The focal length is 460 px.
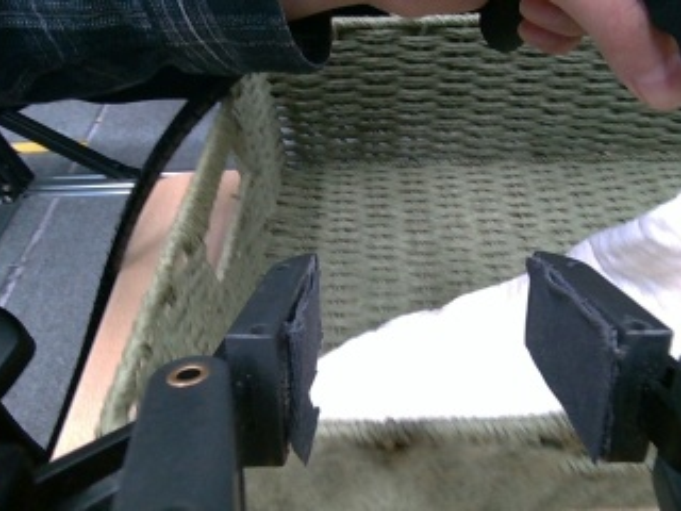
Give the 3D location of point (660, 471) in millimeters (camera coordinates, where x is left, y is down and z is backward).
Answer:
(-45, 31, -61)

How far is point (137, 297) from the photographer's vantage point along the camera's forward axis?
316 millimetres

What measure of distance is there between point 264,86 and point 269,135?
0.105 feet

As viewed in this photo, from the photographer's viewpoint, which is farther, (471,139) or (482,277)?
(471,139)

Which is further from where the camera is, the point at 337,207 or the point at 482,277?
the point at 337,207

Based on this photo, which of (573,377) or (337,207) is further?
(337,207)

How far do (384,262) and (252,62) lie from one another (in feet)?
0.52

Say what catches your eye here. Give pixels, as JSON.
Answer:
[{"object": "cloth", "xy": [467, 354]}]

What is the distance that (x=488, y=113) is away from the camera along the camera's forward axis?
33.2 cm

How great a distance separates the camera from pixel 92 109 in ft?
5.26

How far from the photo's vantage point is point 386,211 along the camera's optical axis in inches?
13.33

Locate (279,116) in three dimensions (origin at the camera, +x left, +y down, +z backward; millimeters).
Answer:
(44, -102, -345)

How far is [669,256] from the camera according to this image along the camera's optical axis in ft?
0.47

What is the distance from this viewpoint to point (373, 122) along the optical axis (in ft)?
1.13

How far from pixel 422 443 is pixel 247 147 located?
0.20 meters

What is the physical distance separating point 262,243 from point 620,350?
26.6cm

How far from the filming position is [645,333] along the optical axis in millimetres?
64

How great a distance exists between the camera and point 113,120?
1.56 metres
